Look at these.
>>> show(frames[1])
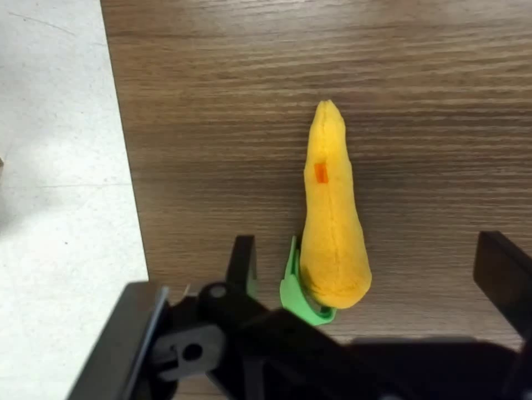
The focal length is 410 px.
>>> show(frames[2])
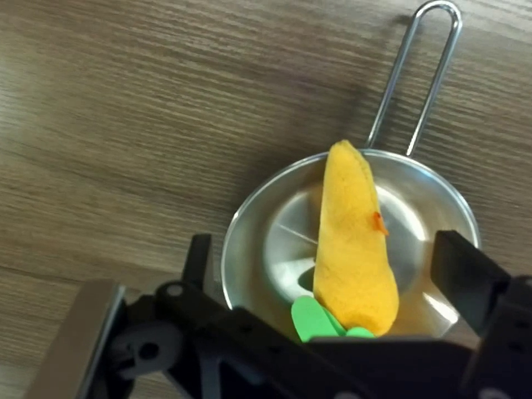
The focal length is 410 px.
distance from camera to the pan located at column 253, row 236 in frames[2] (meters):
0.234
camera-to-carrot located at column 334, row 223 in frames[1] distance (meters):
0.186
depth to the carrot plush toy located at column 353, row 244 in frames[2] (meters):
0.203
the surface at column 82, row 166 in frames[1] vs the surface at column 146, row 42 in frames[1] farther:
surface at column 82, row 166 in frames[1]
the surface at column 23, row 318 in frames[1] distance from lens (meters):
1.331
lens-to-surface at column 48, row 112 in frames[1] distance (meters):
1.080
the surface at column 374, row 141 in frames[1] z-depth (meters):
0.239
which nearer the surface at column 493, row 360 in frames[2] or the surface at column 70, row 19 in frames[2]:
surface at column 493, row 360 in frames[2]
